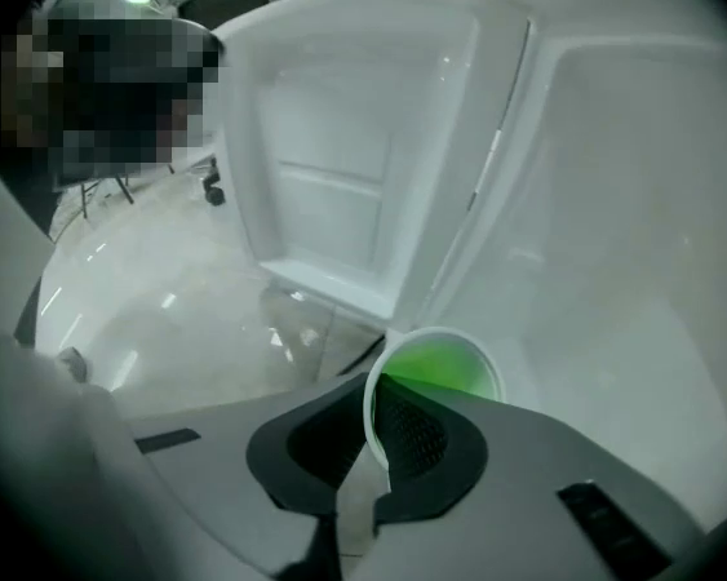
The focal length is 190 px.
cabinet door visible: yes
range to the point at (233, 282): 0.399m
